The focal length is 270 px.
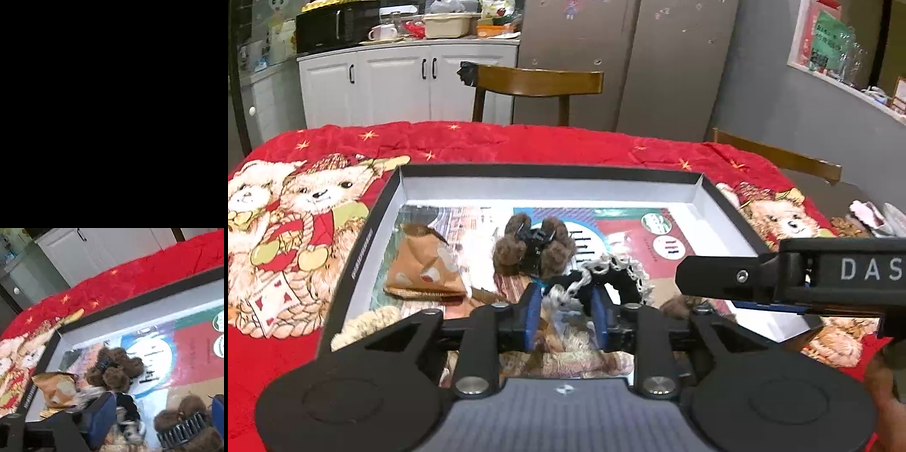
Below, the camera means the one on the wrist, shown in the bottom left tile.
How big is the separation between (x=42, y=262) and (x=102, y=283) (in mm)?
1919

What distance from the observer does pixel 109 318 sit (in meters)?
0.351

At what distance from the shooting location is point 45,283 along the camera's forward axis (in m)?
2.283

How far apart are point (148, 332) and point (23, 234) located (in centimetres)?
214.3

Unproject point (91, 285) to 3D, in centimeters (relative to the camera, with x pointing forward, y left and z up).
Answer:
(55.3, 4.4, 11.2)

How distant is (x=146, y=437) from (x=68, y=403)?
0.113 meters

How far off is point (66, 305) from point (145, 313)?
27.8 cm

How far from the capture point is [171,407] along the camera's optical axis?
0.729 ft

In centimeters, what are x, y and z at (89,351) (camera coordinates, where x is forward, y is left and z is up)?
(36.0, 3.0, -1.5)

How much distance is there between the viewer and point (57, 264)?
2128 mm

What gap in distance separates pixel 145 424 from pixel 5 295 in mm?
1891

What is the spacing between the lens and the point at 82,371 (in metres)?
0.341

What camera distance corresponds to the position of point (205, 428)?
15.9cm

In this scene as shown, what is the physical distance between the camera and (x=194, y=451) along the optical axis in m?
0.151

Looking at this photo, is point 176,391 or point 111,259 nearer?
point 176,391

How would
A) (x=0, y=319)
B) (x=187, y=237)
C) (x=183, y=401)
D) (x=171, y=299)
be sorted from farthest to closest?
(x=0, y=319), (x=187, y=237), (x=171, y=299), (x=183, y=401)

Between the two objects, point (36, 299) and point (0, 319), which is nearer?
point (0, 319)

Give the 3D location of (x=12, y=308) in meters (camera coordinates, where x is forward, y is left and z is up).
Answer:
(1.943, 0.763, 0.225)

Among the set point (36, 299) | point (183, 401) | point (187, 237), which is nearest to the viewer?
point (183, 401)

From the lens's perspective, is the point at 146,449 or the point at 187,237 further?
the point at 187,237

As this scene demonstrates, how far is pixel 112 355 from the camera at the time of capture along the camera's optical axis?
0.268 meters

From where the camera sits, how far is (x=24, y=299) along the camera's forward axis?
206.9cm

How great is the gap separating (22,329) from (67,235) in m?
1.464
